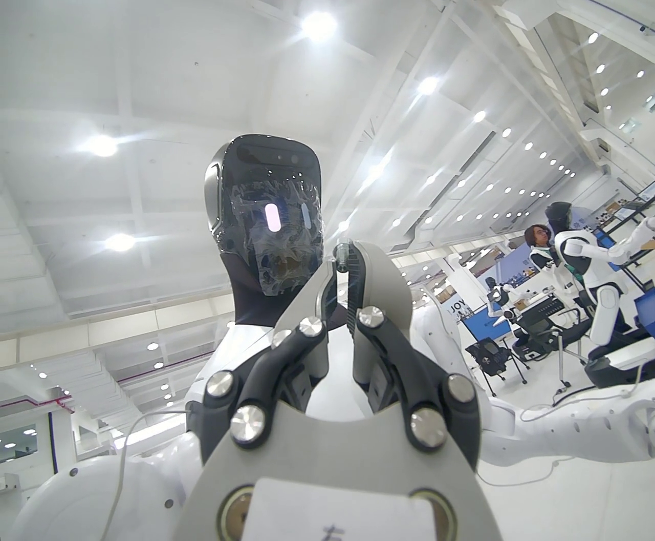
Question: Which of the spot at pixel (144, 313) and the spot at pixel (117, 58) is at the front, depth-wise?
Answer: spot at pixel (117, 58)

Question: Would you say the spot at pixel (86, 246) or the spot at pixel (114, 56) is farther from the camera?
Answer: spot at pixel (86, 246)

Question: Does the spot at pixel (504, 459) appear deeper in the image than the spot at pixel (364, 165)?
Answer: no

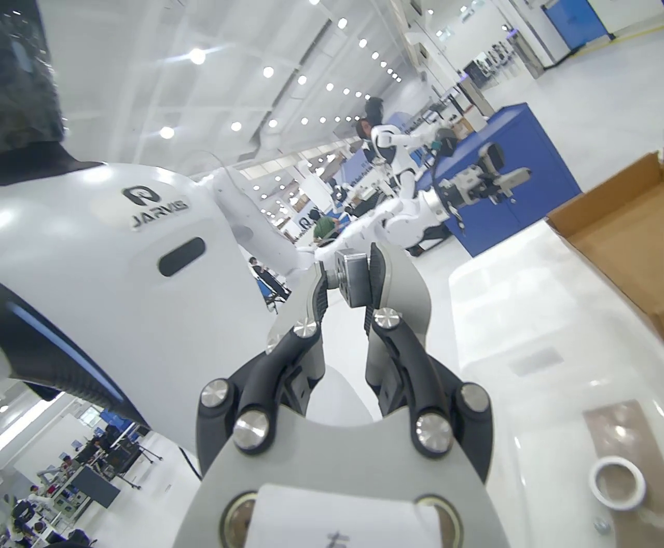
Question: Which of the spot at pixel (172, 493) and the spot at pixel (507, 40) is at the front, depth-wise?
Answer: spot at pixel (172, 493)

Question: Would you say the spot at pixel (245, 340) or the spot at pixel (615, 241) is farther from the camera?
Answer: spot at pixel (615, 241)

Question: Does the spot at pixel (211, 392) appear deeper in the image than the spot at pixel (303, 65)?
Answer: no

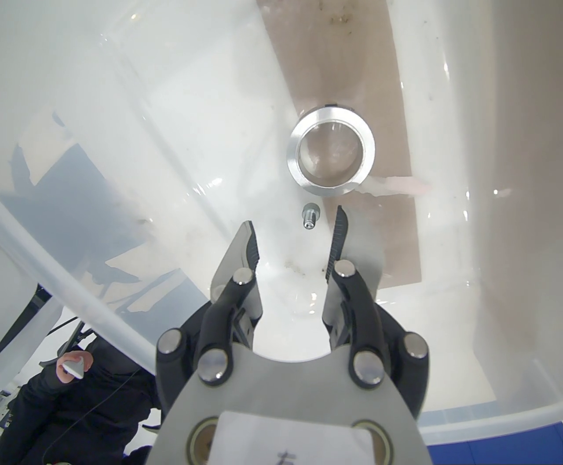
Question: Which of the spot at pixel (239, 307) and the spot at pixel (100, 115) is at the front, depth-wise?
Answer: spot at pixel (239, 307)

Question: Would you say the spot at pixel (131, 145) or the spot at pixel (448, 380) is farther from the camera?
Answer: spot at pixel (448, 380)

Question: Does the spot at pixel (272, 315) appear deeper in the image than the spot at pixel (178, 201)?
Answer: yes

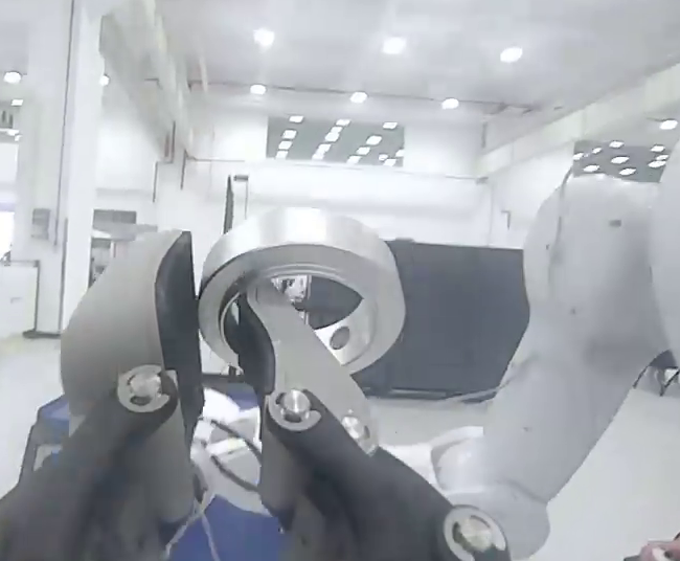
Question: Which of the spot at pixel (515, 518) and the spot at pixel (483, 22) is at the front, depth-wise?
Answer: spot at pixel (515, 518)

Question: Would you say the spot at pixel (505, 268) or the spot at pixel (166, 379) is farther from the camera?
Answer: spot at pixel (505, 268)

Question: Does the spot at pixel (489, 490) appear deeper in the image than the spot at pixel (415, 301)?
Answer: no

